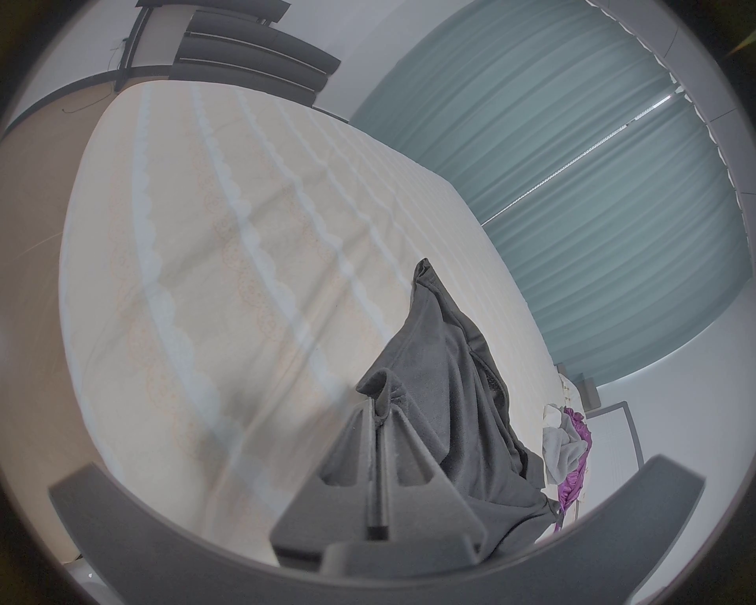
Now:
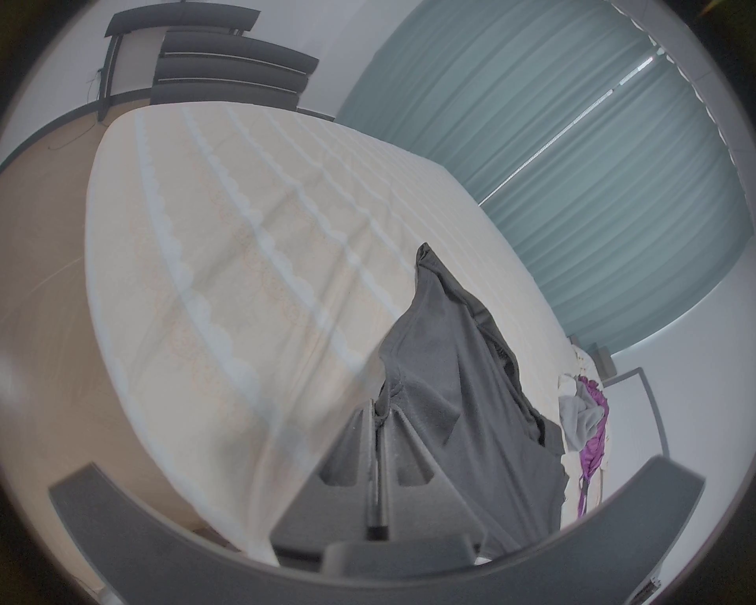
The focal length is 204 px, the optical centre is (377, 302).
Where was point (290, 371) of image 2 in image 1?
[257, 392]
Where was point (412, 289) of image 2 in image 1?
[406, 307]
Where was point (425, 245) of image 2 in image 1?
[425, 261]
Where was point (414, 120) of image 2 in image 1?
[426, 134]
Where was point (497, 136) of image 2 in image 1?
[507, 159]
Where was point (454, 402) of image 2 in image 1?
[442, 436]
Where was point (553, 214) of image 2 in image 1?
[553, 243]
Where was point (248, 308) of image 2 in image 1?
[218, 314]
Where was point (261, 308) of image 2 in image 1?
[233, 315]
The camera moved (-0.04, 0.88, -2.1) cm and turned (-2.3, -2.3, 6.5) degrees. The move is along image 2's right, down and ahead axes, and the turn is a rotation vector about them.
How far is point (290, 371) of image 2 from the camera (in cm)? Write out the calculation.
Same point in image 1: (257, 392)
Lens distortion: too large to triangulate
Depth by eye ≈ 12.9 cm
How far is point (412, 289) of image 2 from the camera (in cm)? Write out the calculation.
Same point in image 1: (406, 307)
Lens distortion: small
With the camera's turn undone = (406, 307) rotated by (2.3, 2.3, -6.5) degrees = (414, 295)
Shift in y = 295 - 289 = 6 px, too small to triangulate
Depth by eye ≈ 25.2 cm
